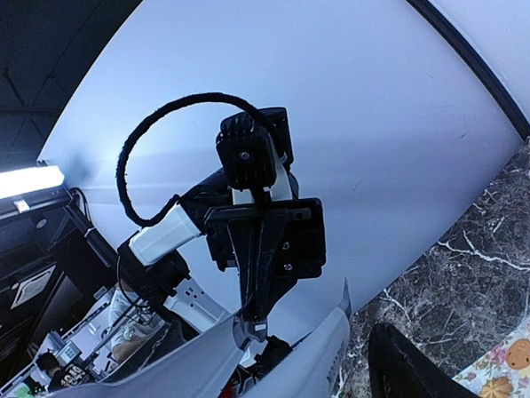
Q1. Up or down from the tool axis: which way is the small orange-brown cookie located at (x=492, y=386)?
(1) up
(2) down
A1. (2)

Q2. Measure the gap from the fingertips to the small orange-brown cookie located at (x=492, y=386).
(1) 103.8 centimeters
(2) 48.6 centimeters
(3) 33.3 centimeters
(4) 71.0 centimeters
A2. (3)

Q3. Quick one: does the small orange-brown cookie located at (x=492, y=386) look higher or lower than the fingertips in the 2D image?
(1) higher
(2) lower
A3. (2)

